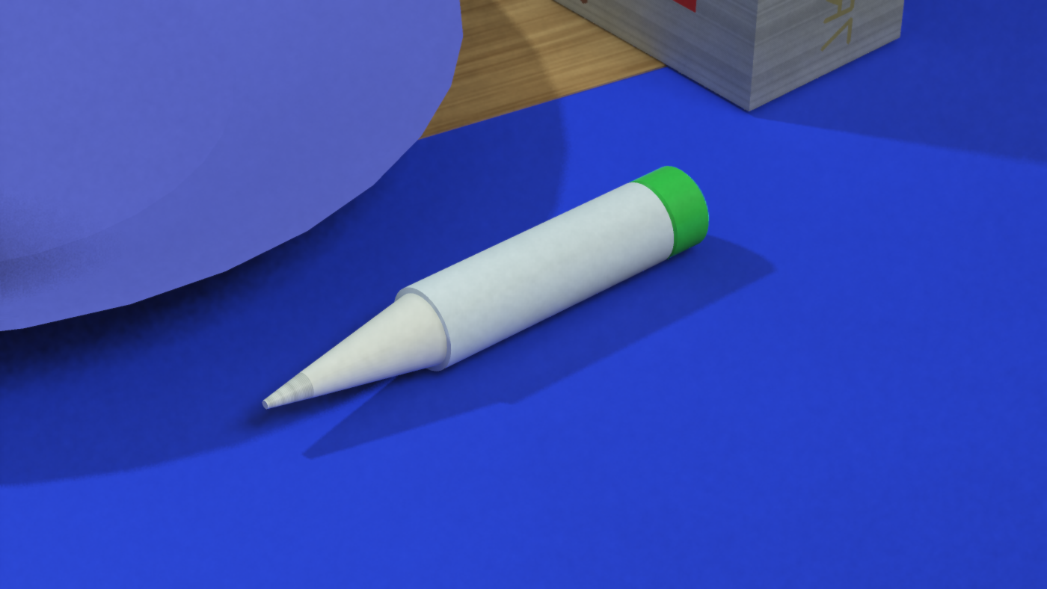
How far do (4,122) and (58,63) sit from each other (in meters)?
0.026

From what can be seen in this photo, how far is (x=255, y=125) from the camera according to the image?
0.655 metres

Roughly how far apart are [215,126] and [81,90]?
33 mm

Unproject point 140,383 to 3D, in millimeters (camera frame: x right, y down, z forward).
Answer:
(-74, 17, 591)

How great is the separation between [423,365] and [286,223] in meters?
0.040

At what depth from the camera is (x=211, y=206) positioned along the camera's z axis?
24.57 inches

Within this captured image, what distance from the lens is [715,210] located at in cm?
64.5

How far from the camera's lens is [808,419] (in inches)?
23.14

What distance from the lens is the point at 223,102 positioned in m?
0.667

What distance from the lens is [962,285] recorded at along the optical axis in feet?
2.052

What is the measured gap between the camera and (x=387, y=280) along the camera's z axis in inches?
24.47

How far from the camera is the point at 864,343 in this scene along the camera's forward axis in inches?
23.95

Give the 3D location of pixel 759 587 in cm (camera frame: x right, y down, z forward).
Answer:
(4.2, 5.2, 54.8)

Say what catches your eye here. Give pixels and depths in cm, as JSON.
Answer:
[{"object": "marker", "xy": [514, 285], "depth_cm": 59.6}]

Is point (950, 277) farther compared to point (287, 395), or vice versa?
point (950, 277)

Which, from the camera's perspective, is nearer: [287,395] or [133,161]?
[287,395]

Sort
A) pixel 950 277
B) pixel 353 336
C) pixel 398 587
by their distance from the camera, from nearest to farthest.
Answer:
1. pixel 398 587
2. pixel 353 336
3. pixel 950 277

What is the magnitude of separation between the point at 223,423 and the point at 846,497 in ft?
0.389
